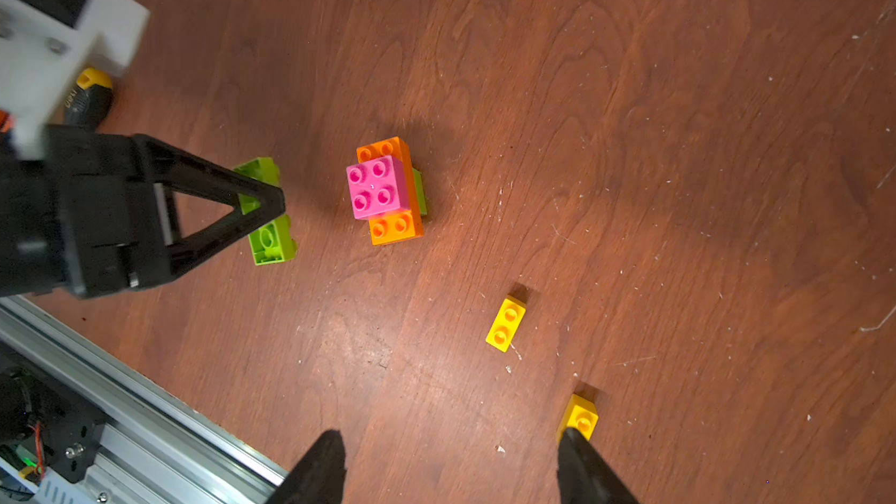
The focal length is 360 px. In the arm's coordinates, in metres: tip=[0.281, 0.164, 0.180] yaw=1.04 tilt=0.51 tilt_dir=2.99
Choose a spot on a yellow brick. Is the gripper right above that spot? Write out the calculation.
Yellow brick: pixel (511, 314)
Going straight down, the gripper lands at: (499, 330)
Gap right in the picture ~ 0.008 m
Gap up in the picture ~ 0.010 m
Picture right, in the arm's axes = (cos(yaw), sin(yaw)) = (cos(1.04), sin(1.04)) = (0.506, 0.862)
Picture up, in the arm's axes = (-sin(yaw), cos(yaw)) = (-0.862, 0.506)
Move = gap right * picture right + gap up * picture up = 0.008 * (0.506, 0.862) + 0.010 * (-0.862, 0.506) = (-0.005, 0.012) m
New position = tip + move = (0.281, 0.164) + (-0.005, 0.012) = (0.276, 0.176) m
Distance to move = sqrt((-0.005)**2 + 0.012**2) = 0.013 m
Lined up (within 0.02 m)? 0.013 < 0.02, so yes
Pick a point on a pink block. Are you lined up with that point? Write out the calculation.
Pink block: pixel (376, 178)
Going straight down, the gripper lands at: (499, 330)
Gap right in the picture ~ -0.073 m
Gap up in the picture ~ 0.091 m
Picture right, in the arm's axes = (cos(yaw), sin(yaw)) = (cos(1.04), sin(1.04)) = (0.506, 0.862)
Picture up, in the arm's axes = (-sin(yaw), cos(yaw)) = (-0.862, 0.506)
Move = gap right * picture right + gap up * picture up = -0.073 * (0.506, 0.862) + 0.091 * (-0.862, 0.506) = (-0.115, -0.017) m
New position = tip + move = (0.281, 0.164) + (-0.115, -0.017) = (0.166, 0.147) m
Distance to move = sqrt((-0.115)**2 + (-0.017)**2) = 0.116 m
Lined up (within 0.02 m)? 0.116 >= 0.02, so no
